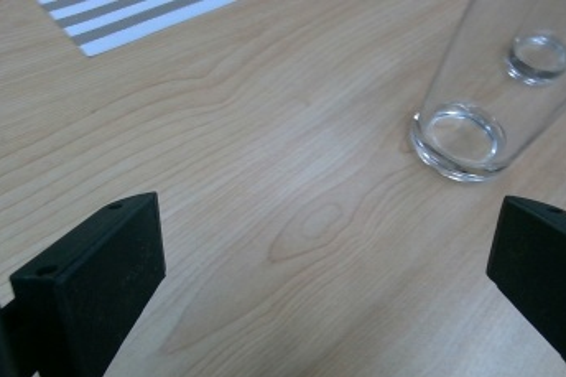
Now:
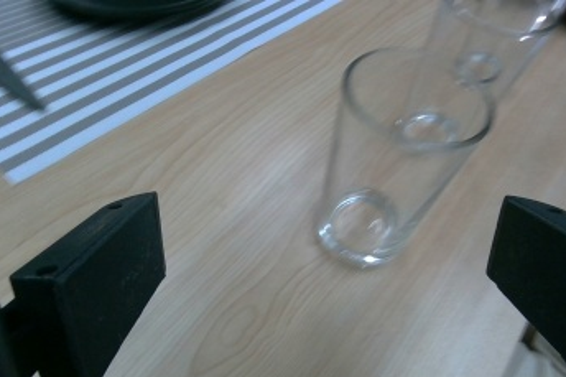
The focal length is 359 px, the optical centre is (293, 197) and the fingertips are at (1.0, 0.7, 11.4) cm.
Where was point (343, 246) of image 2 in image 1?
[439, 158]
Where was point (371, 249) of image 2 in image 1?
[470, 166]
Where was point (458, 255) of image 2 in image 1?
out of view
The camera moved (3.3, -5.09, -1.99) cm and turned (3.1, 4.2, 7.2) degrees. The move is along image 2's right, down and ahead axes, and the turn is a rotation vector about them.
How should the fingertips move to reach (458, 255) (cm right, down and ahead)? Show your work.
Match in image 1: out of view, so can't triangulate
Depth by eye ~ 23.0 cm
Right of the camera = (x - centre x) * depth / focal length = (458 - 293) * 23.0 / 359 = 10.6 cm
Down from the camera = (y - centre y) * depth / focal length = (255 - 197) * 23.0 / 359 = 3.7 cm
From the fingertips = (right, down, depth) - fingertips = (10.6, 3.7, 23.0) - (1.0, 0.7, 11.4) = (9.6, 3.0, 11.6) cm
If I closed now, would that point be between the fingertips? no
